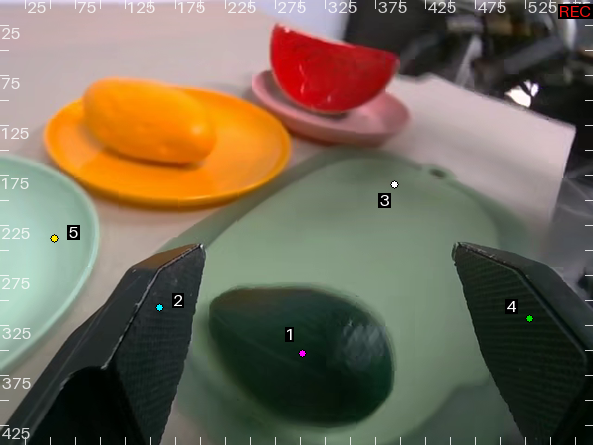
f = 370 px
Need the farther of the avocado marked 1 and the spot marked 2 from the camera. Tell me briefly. The avocado marked 1, it's more distant.
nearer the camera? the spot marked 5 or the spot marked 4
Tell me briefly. The closer one is the spot marked 4.
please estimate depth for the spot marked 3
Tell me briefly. It's about 33.1 centimeters away.
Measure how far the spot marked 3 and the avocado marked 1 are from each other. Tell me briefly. It comes to 22.8 centimeters.
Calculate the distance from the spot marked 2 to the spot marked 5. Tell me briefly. Roughly 17.4 centimeters in a straight line.
